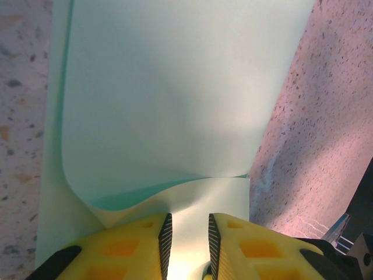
to get to the paper located at (169, 87), which way does the gripper go and how far on each axis
I need it in inches. Estimate: 0.3 inches left, 2.2 inches up and 0.1 inches forward.
